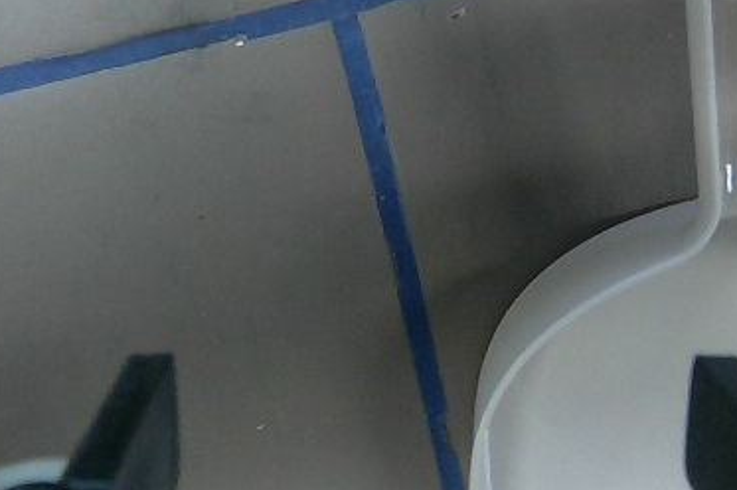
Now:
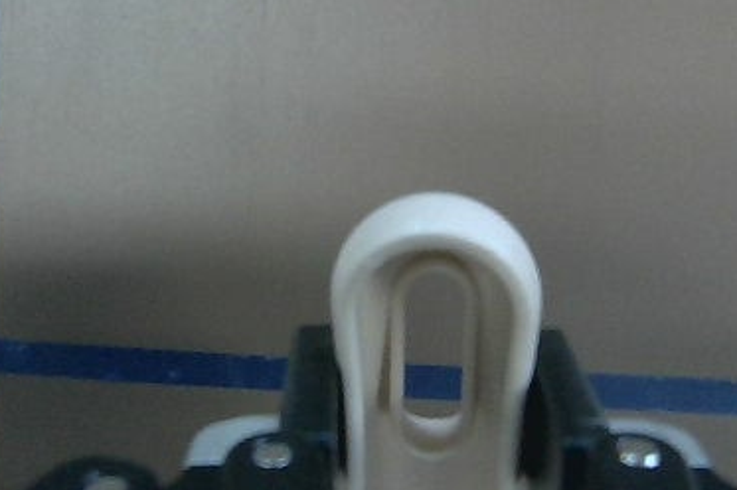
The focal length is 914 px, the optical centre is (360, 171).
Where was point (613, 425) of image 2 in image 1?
on the gripper
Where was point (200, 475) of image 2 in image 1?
on the gripper
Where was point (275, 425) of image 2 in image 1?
on the gripper
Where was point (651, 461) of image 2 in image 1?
on the gripper
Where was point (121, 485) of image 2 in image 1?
on the gripper
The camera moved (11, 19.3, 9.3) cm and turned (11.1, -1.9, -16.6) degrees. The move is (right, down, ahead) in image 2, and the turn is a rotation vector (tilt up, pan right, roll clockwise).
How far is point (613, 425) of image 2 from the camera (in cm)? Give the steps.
Same point in image 1: it moves with the camera, so can't triangulate
Depth by eye ~ 11.5 cm
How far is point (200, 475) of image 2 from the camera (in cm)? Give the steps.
Same point in image 1: it moves with the camera, so can't triangulate
Depth by eye ~ 11.3 cm
